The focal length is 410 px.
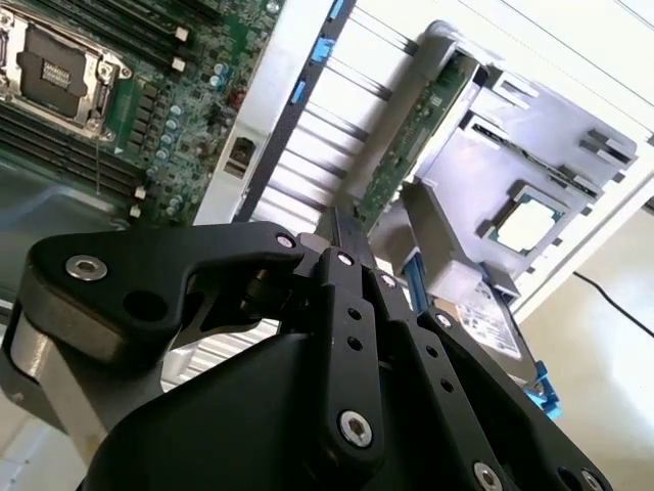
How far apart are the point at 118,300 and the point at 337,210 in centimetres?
10.4

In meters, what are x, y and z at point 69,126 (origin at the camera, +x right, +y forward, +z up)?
(-0.210, 0.329, 0.097)

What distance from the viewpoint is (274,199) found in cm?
38.7

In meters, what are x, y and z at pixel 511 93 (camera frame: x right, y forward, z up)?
(0.143, 0.309, 0.116)

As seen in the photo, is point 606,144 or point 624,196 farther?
point 624,196

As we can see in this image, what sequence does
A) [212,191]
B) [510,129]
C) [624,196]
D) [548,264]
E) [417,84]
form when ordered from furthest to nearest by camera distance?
[548,264] > [624,196] > [510,129] > [417,84] > [212,191]

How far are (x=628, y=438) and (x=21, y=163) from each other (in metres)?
2.60

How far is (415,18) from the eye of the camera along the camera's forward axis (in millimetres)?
307

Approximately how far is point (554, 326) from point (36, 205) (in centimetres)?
172.8

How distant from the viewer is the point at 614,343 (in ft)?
5.38

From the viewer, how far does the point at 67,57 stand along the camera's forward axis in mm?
300

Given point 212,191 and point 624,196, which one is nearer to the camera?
point 212,191

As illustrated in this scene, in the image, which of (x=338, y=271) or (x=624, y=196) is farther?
(x=624, y=196)

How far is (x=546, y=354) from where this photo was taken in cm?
165.7

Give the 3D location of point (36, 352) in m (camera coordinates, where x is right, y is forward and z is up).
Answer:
(-0.050, 0.069, -0.019)

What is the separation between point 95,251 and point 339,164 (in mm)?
308

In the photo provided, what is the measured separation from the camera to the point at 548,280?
0.44 metres

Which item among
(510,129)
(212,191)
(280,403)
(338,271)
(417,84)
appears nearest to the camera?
(280,403)

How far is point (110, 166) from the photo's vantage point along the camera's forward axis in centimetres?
34.6

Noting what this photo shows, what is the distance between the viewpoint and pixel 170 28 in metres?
0.29

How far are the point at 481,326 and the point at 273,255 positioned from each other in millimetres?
276

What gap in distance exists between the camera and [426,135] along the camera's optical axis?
0.912 feet

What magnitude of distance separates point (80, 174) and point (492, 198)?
0.37m
